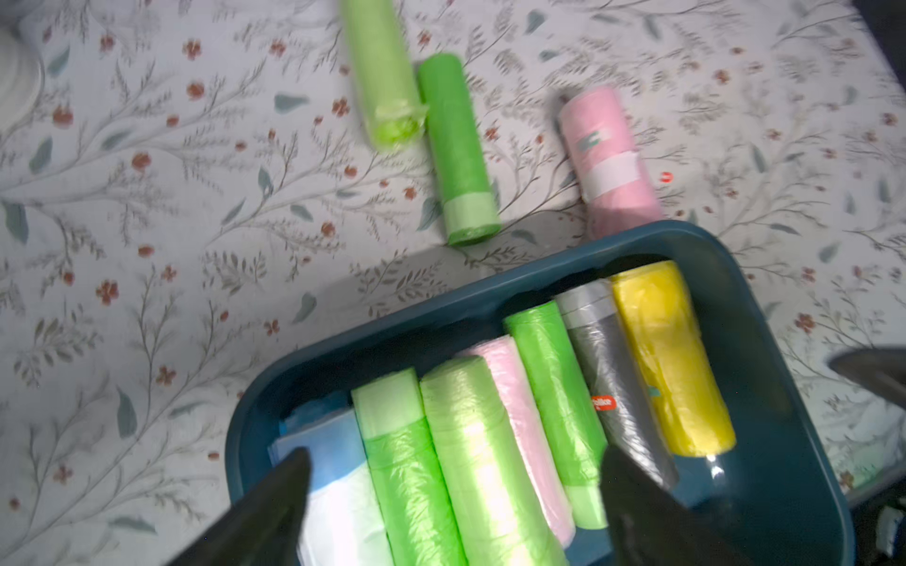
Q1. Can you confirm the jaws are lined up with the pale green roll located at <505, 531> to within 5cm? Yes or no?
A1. no

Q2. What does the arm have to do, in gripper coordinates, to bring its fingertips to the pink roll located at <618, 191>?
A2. Move 13.6cm to the right, 3.2cm up and 20.1cm forward.

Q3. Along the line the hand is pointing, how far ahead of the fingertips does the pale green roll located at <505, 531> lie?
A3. 3.0cm in the pointing direction.

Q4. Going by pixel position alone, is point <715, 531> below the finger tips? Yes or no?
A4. Yes.

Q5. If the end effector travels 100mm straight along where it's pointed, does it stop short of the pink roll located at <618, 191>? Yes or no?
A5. yes

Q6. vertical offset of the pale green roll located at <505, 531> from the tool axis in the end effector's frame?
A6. You'd move 9.6cm down.

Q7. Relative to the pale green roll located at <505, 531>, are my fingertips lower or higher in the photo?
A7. The fingertips are higher in the photo.

